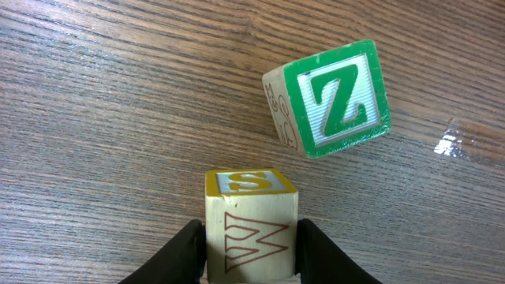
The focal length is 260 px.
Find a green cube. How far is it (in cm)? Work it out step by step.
Location: (325, 90)
Edge pixels: (316, 55), (344, 147)
Size in pixels = √((344 - 316)² + (147 - 55)²) = 96 px
Actual size ≈ 3.0 cm
Distance from the camera = focal length × actual size / size in pixels = 260 × 3.0 / 96 = 8.1 cm
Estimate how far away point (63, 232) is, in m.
0.10
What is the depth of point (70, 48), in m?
0.09
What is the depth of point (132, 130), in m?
0.10
